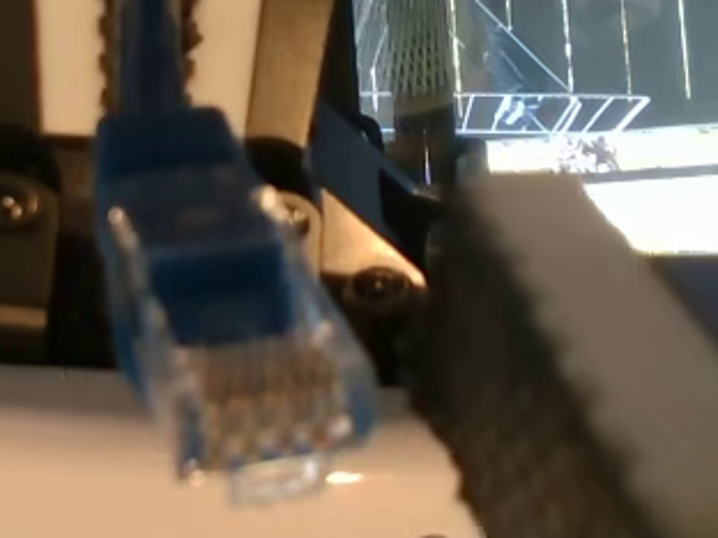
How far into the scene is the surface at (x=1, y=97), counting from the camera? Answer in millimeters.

119 millimeters or so.

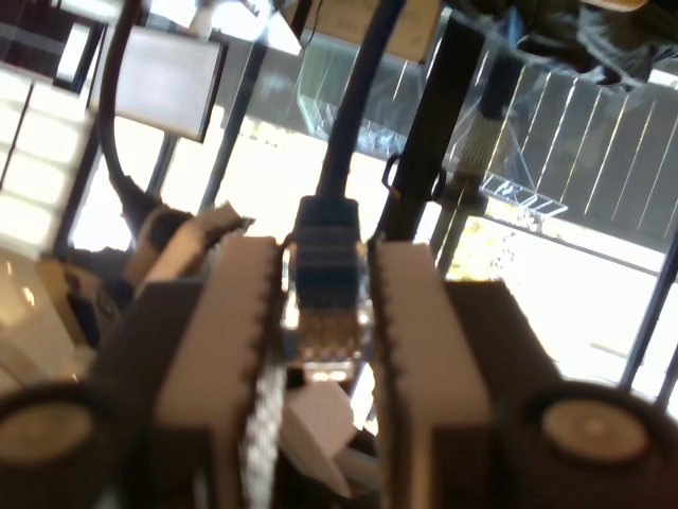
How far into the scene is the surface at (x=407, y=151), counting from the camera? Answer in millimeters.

2384 millimeters or so.

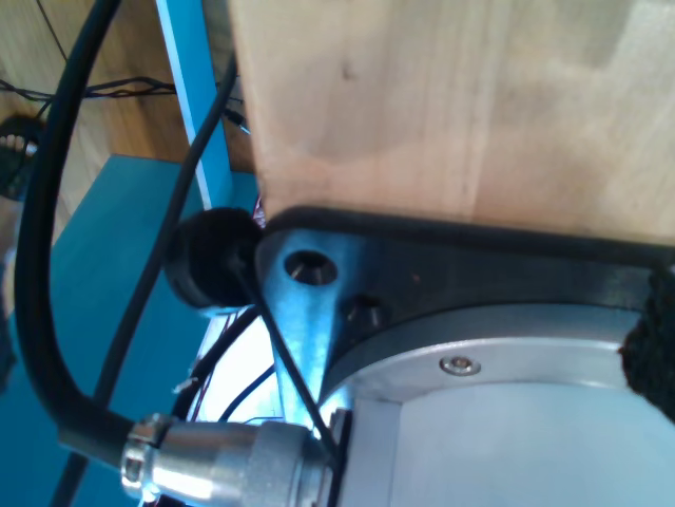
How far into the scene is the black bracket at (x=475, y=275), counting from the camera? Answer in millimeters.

129 millimeters or so.

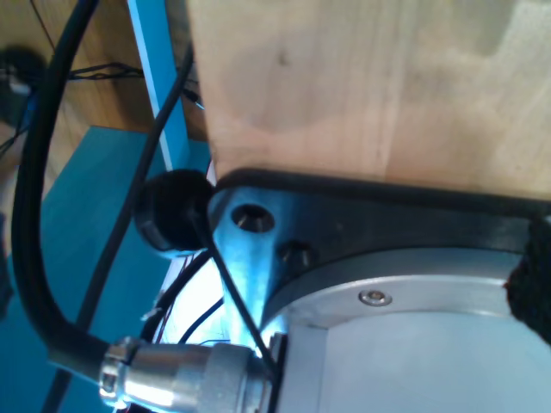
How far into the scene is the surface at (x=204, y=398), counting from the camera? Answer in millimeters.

147 millimeters or so.

